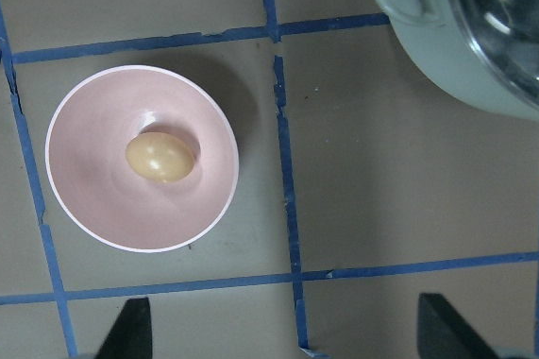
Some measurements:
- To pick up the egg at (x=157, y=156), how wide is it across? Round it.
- roughly 6 centimetres
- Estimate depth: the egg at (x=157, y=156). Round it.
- roughly 37 centimetres
